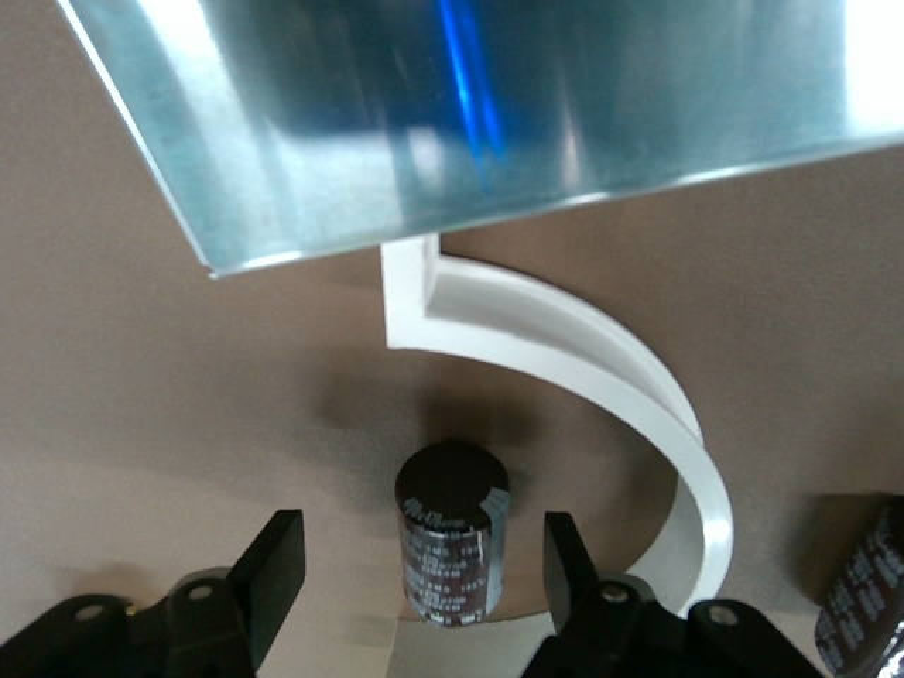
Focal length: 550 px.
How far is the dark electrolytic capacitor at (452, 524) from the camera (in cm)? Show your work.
Actual size ≈ 5.2 cm
Opposite edges: (452, 441), (452, 625)
Size in the image = 625 - 441 = 184 px
Distance = focal length · actual size / size in the image = 550 · 5.2 / 184 = 15.5 cm
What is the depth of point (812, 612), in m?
0.191
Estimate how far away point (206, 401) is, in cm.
15.2
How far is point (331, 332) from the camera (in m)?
0.136
